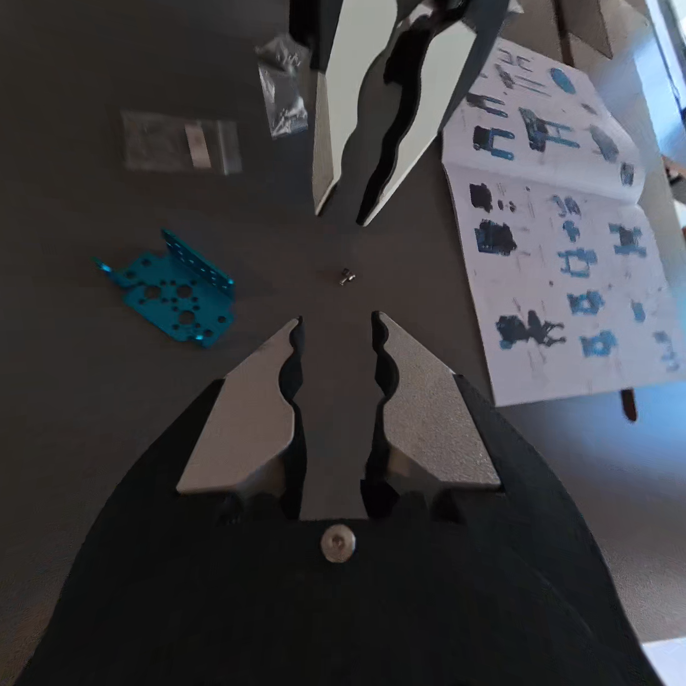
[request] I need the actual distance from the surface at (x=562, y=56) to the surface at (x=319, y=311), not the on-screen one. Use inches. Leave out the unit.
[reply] 21.8
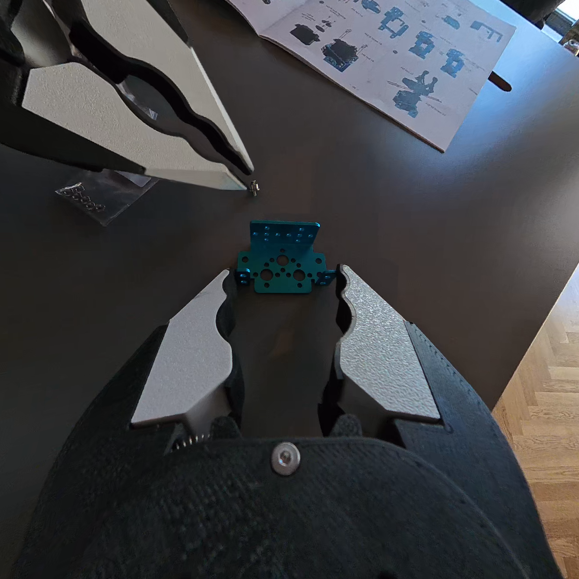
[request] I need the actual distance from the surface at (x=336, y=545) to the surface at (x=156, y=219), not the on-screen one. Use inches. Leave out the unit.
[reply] 6.9
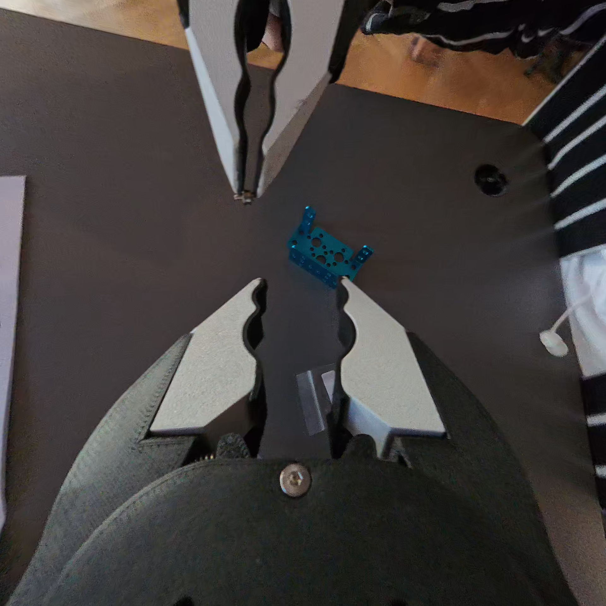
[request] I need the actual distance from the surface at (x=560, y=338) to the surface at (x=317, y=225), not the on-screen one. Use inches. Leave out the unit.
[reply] 8.6
